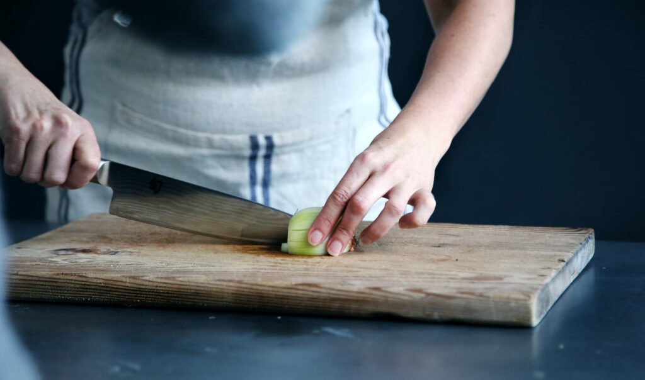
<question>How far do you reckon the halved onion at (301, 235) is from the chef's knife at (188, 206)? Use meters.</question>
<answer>0.138 m</answer>
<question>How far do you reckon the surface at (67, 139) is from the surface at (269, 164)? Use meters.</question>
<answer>0.287 m</answer>
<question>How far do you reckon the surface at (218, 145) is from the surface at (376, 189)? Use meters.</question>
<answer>0.283 m</answer>
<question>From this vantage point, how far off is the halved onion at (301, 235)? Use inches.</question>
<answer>40.5 in</answer>
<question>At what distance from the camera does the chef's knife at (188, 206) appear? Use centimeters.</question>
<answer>108.9 cm</answer>
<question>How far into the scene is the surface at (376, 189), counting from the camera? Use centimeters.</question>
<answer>102.4 cm</answer>
